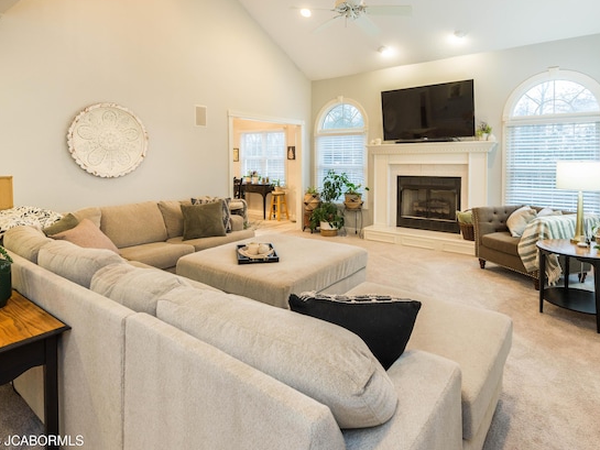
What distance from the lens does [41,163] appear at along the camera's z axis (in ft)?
14.1

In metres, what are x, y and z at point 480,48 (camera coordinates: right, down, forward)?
(2.59, -2.53, 5.60)

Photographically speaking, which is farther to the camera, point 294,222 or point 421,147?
point 294,222

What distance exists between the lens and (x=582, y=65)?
193 inches

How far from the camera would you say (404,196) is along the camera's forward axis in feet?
22.4

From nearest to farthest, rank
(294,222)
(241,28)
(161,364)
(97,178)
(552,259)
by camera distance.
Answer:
(161,364)
(552,259)
(97,178)
(241,28)
(294,222)

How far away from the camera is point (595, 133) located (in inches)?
192

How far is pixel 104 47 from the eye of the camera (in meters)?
4.67

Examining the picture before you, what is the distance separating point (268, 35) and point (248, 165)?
4.05 m

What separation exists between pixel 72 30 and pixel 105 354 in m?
4.33

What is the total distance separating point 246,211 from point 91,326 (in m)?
4.22

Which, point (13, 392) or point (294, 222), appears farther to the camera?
point (294, 222)

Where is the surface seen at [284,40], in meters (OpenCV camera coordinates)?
(-0.25, -3.12, 6.70)

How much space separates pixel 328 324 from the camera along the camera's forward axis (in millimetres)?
1184

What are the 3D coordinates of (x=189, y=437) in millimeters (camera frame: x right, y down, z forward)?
(-308, 597, 1116)

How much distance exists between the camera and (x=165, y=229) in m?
4.83

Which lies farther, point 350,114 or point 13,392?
point 350,114

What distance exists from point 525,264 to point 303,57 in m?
5.07

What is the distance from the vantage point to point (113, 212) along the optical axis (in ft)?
14.5

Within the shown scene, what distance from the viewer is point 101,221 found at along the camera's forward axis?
4.31 m

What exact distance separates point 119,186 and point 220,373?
14.8 feet

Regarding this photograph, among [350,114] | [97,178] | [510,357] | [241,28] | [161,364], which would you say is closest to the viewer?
[161,364]

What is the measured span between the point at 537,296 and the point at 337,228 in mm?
3979
